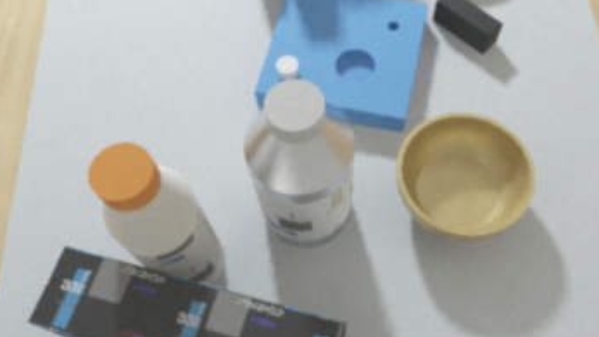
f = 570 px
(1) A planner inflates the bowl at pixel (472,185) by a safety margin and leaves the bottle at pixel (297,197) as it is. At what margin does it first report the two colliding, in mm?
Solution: 29
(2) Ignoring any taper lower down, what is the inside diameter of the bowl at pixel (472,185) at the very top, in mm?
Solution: 82
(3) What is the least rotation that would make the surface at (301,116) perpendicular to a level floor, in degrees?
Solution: 90
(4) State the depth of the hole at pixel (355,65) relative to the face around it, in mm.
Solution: 8
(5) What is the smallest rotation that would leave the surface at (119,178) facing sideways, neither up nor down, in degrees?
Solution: 90
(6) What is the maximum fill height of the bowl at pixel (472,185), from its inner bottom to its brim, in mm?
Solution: 29
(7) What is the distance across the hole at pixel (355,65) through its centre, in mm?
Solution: 30
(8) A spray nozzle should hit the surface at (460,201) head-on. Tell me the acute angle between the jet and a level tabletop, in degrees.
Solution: 90
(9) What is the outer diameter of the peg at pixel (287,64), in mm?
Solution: 16
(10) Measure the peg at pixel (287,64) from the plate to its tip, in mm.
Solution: 8
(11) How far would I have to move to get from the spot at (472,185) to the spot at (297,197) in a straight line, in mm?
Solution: 145
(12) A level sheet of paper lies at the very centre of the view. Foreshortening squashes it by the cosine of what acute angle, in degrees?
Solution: 27
